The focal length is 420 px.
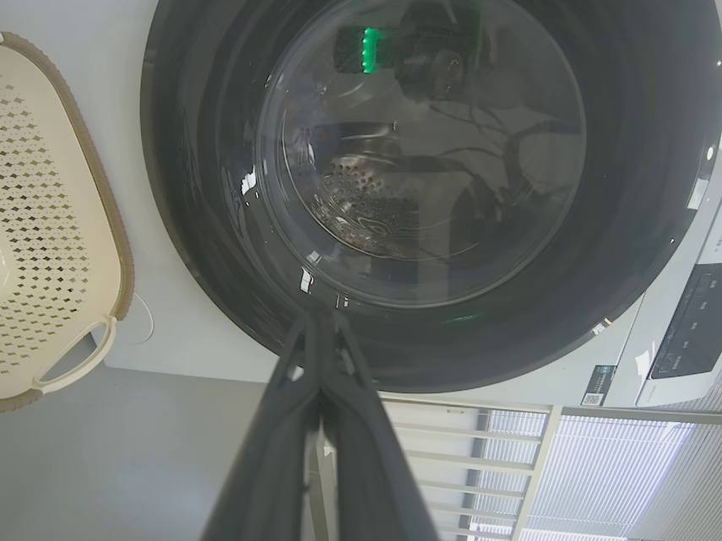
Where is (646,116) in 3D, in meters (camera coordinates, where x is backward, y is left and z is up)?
(-0.308, -0.210, 0.113)

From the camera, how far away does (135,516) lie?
656 mm

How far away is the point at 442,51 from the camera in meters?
0.328

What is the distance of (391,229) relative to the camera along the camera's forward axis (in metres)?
0.405

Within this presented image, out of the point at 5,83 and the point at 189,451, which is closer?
the point at 5,83

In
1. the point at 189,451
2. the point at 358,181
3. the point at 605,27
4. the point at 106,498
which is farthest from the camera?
the point at 189,451

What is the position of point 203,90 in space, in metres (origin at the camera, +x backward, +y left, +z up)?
(-0.322, 0.129, 0.147)

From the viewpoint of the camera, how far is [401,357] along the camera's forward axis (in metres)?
0.422

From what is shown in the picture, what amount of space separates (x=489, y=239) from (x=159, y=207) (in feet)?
1.021

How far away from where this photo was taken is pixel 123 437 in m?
0.627

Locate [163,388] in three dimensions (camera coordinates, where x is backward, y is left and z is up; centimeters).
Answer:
(-74.0, 36.4, -22.0)

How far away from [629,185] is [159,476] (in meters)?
0.821

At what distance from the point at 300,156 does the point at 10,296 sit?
35.0cm

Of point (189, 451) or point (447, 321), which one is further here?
point (189, 451)

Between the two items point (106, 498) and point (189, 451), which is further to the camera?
point (189, 451)

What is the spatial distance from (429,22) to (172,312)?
1.347 ft

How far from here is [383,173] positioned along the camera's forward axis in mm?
379

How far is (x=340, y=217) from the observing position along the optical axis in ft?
1.327

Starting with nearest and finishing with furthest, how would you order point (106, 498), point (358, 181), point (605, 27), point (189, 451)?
point (605, 27) → point (358, 181) → point (106, 498) → point (189, 451)

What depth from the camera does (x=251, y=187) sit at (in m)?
0.376

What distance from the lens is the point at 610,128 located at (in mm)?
322

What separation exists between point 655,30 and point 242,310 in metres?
0.404

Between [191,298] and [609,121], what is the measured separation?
1.448 feet
